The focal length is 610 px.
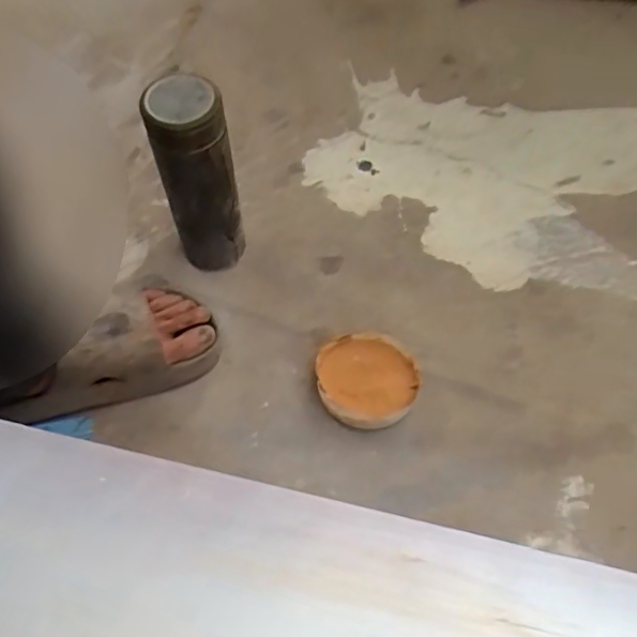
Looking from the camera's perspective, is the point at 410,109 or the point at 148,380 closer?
the point at 148,380

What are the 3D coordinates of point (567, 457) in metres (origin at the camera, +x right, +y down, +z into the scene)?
(0.231, 0.128, 0.568)

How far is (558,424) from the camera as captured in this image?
1.909 ft

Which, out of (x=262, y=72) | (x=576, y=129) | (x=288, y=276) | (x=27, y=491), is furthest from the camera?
(x=262, y=72)

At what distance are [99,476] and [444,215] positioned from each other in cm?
49.6

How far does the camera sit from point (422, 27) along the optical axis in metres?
0.87

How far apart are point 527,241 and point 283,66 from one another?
435 mm

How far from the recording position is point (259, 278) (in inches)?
26.58

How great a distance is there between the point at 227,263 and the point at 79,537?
372 mm

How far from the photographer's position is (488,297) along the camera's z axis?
65.5 cm

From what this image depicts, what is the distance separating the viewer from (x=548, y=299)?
0.65m

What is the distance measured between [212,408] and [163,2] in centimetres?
68.0

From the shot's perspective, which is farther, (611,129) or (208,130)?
(611,129)

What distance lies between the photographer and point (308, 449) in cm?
57.9

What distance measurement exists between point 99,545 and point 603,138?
696mm

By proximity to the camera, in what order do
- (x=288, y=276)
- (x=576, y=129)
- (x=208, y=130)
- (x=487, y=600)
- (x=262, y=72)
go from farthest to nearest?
1. (x=262, y=72)
2. (x=576, y=129)
3. (x=288, y=276)
4. (x=208, y=130)
5. (x=487, y=600)

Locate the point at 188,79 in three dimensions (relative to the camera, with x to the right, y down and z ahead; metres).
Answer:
(-0.113, -0.208, 0.526)

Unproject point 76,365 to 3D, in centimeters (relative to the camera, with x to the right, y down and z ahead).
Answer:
(-20.9, 4.0, 53.1)

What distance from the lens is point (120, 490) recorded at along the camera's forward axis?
0.36m

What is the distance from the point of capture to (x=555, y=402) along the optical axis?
0.59 m

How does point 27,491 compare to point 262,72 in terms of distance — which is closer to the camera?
point 27,491

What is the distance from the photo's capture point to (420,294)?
656 millimetres

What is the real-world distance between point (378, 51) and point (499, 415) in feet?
1.87
